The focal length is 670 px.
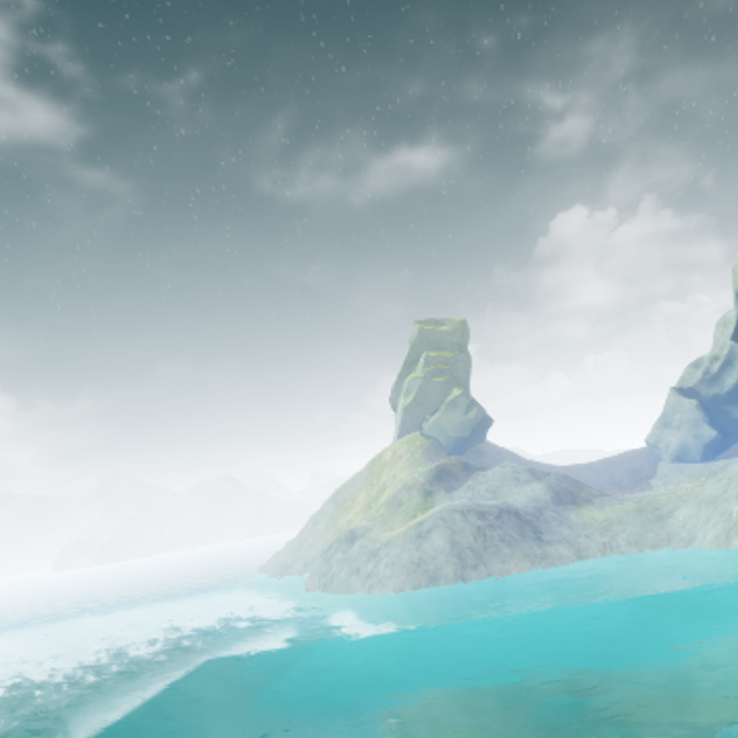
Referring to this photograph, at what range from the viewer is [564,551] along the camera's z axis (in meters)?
40.9

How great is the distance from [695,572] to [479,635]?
12971mm

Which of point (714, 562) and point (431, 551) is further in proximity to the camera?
point (431, 551)

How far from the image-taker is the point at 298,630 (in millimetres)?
43647

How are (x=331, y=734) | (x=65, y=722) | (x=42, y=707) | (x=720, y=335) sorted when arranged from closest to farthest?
(x=331, y=734) → (x=65, y=722) → (x=42, y=707) → (x=720, y=335)

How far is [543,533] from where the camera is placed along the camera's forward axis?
141 ft

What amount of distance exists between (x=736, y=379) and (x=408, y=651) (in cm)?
4710

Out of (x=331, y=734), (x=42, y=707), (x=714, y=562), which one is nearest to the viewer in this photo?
(x=331, y=734)

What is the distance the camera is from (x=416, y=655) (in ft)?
111

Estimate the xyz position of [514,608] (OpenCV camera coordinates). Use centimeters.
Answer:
(792, 1317, 3470)

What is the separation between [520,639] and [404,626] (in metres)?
6.87

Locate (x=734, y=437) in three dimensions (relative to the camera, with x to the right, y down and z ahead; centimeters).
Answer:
(3499, 699, 6290)

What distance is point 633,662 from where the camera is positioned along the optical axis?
1127 inches

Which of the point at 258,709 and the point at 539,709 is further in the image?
the point at 258,709

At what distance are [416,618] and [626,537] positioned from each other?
48.5 ft

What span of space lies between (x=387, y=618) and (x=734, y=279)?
45.0 m

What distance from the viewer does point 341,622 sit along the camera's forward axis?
39799mm

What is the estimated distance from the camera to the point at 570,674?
29836mm

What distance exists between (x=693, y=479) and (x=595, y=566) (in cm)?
2784

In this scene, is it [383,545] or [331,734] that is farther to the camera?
[383,545]

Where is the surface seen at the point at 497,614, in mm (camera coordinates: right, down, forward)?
(6987, 13450, 34512)

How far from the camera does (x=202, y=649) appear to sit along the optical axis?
5719 cm

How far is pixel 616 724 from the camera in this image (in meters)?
24.9
